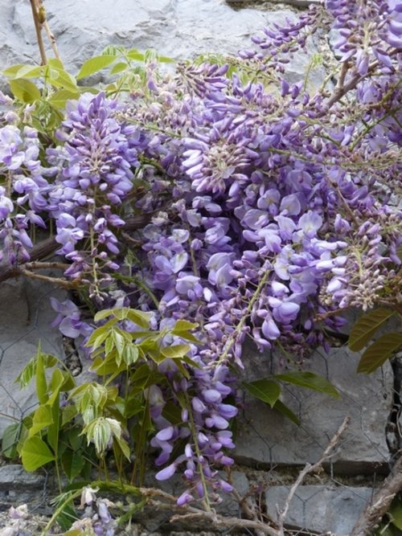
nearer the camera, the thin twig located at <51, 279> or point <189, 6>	the thin twig located at <51, 279>
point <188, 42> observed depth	1.8 m
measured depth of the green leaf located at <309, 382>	1.5 m
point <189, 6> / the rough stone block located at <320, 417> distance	0.7 m
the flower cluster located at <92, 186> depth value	1.5 m
